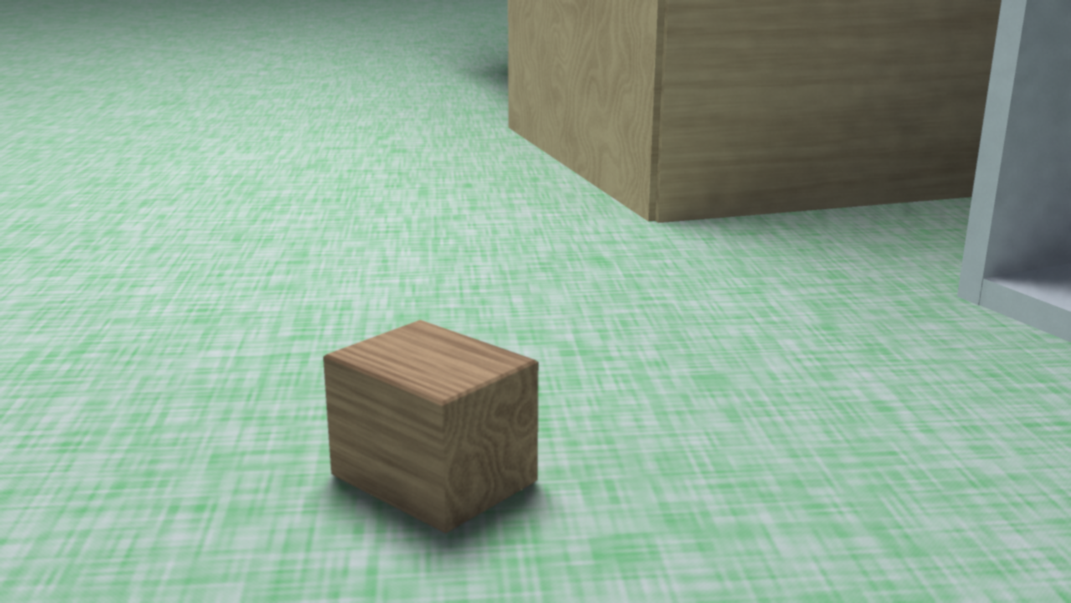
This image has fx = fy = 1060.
Of the surface at 835,34 and the block at pixel 433,421, which one is farther from the camera?
The surface at 835,34 lies farther out.
How far away does the surface at 228,554 sit from the point where this was shot in millimeters?
Estimated at 245 mm.
what is distance between the surface at 835,34 and the block at pixel 433,421
Answer in millimeters.
Roughly 346 mm.
Could you estimate how far the surface at 53,62 is from the camera in millimeters?
I'd estimate 1043 mm.
i need the depth for the surface at 562,160
Answer in millimeters.
Approximately 628 mm.
How far does the surface at 960,219 lie from the point of view of this shot in millimeters?
Roughly 518 mm.
